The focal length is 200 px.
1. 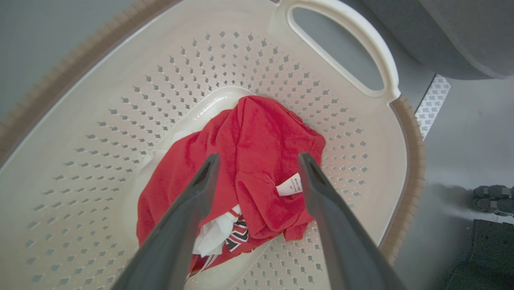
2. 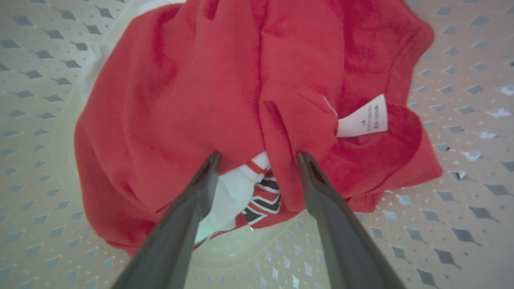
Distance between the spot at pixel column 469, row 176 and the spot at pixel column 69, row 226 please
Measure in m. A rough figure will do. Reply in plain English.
0.25 meters or so.
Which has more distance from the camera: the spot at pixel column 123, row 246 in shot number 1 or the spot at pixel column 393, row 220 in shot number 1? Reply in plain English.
The spot at pixel column 123, row 246 in shot number 1.
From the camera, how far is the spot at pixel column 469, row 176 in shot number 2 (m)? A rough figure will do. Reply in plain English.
0.10 meters from the camera.
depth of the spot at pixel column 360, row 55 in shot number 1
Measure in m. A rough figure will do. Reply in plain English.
Approximately 0.32 meters.
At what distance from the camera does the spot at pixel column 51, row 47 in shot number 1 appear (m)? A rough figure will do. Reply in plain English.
Somewhere near 0.25 meters.
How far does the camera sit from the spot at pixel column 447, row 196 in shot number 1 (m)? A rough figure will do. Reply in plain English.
Roughly 0.32 meters from the viewpoint.
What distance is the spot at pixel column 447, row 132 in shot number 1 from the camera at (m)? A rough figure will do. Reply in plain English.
It's roughly 0.34 meters from the lens.
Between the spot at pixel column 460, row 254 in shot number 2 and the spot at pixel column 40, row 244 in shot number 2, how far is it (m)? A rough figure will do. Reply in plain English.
Around 0.24 meters, point to point.
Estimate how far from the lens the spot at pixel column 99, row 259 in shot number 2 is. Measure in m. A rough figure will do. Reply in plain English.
Depth: 0.14 meters.
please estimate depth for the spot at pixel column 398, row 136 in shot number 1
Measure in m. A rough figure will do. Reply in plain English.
Estimated at 0.15 meters.
